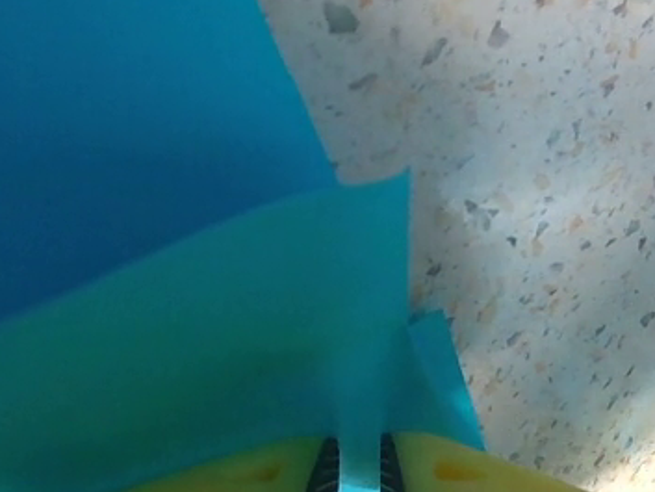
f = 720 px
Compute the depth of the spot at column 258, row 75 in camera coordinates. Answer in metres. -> approximately 0.062 m
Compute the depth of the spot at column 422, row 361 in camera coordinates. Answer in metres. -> approximately 0.094 m
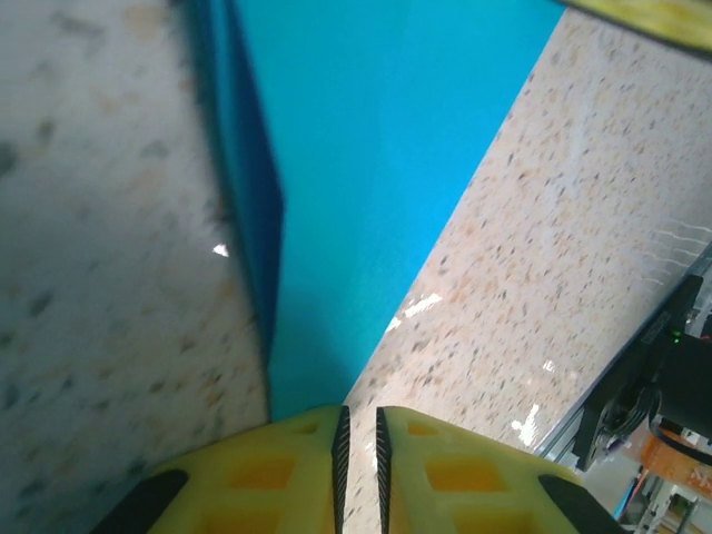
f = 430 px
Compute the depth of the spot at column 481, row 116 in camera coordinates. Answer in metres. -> approximately 0.093 m
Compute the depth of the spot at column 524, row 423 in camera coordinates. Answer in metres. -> approximately 0.191 m
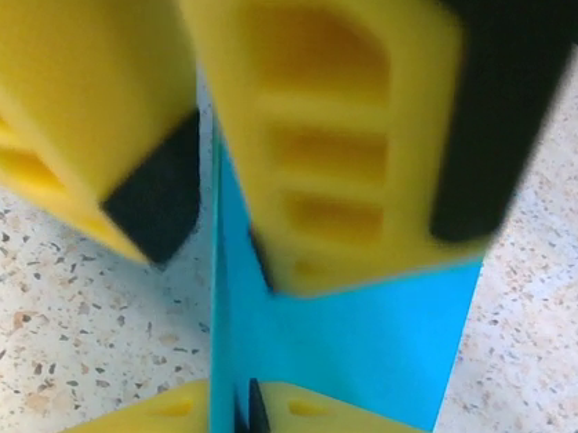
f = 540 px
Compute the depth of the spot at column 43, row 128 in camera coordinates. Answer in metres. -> approximately 0.060 m
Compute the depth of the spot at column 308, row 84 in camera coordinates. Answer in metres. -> approximately 0.042 m
